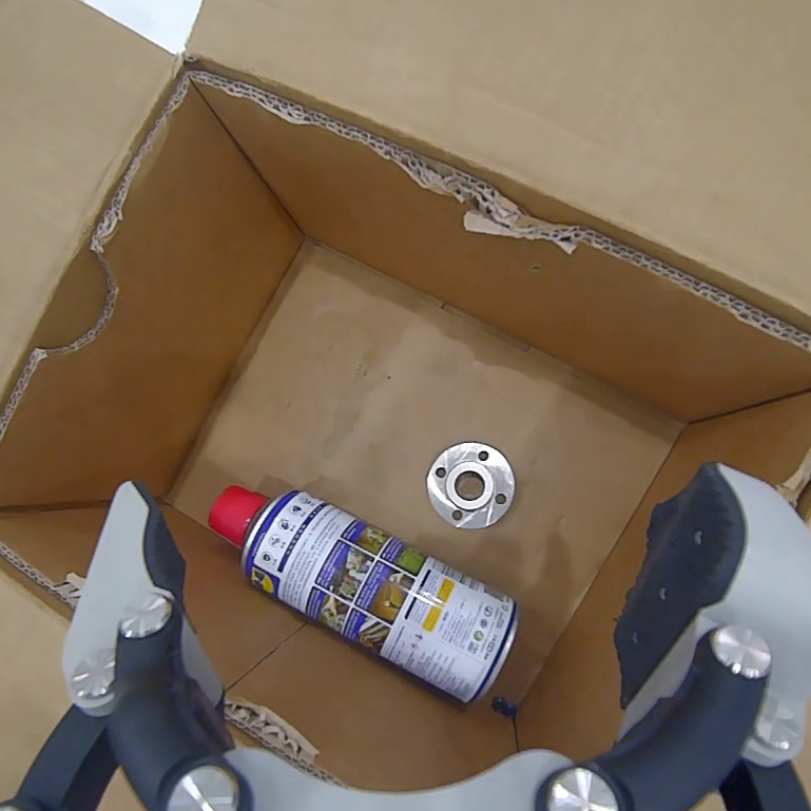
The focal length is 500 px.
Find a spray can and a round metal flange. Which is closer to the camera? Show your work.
Spray can: pixel (393, 600), depth ~ 27.2 cm
Round metal flange: pixel (468, 480), depth ~ 33.1 cm
Depths: 27.2 < 33.1
Closer: spray can
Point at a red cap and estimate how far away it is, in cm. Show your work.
Position in the image: (234, 507)
Endpoints: (221, 536), (248, 489)
Size in the image = sqrt((248 - 221)**2 + (536 - 489)**2) = 54 px
True size ~ 3.2 cm
Distance from the camera = focal length * true size / size in the image = 500 * 3.2 / 54 = 29.6 cm
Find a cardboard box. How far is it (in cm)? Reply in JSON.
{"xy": [618, 210], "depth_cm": 17.3}
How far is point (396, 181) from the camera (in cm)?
20.9
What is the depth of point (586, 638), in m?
0.281
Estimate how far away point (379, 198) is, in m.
0.233
